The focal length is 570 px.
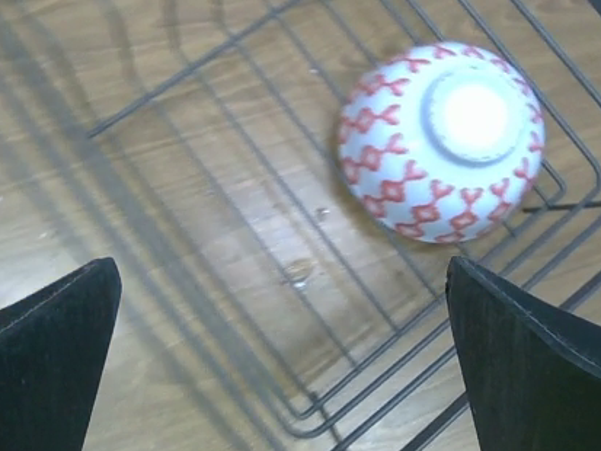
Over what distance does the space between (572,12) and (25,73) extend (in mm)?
361

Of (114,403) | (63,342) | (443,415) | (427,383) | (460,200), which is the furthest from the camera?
(427,383)

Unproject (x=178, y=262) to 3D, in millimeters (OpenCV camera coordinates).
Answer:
(-71, 21, 332)

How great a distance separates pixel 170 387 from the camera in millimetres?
323

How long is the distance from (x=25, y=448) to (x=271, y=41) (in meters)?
0.299

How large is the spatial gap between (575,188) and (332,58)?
179mm

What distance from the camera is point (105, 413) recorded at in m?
0.317

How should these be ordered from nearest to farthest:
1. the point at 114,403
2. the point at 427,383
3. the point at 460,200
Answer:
the point at 460,200 < the point at 114,403 < the point at 427,383

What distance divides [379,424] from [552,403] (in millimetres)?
262

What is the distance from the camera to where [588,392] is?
7.6 cm

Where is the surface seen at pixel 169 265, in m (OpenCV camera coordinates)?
(-0.075, 0.023, 0.331)

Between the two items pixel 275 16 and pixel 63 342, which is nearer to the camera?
pixel 63 342

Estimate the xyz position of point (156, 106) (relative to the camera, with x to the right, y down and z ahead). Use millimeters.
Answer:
(-87, -71, 341)

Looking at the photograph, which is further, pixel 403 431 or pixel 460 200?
pixel 403 431

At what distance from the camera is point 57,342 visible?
11.4cm

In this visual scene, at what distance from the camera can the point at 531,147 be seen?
11.54 inches

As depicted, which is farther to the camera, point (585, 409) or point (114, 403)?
point (114, 403)

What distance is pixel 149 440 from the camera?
318 mm

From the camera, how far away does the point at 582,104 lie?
1.239ft

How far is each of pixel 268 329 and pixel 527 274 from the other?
0.165 metres

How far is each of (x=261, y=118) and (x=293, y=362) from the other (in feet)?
0.481

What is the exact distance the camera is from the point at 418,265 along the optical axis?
348 millimetres

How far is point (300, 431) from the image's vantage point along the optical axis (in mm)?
330
